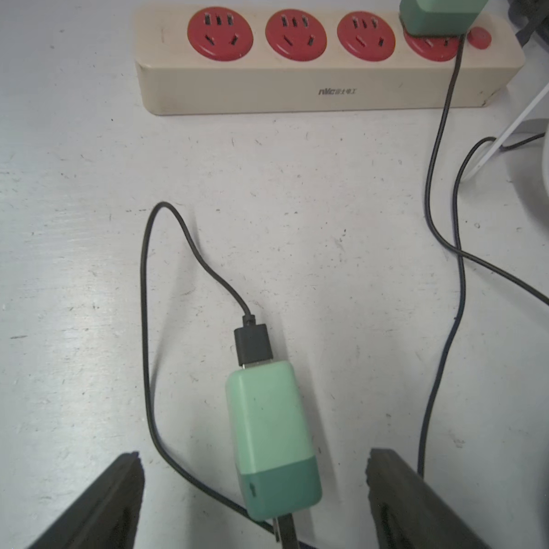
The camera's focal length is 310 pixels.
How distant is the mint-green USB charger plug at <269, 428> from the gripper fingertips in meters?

I'd put it at 0.019 metres.

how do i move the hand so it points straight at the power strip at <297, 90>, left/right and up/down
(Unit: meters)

Correction is 0.032 metres right and 0.104 metres up.

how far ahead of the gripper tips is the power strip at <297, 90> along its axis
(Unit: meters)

Around 0.154 metres forward.

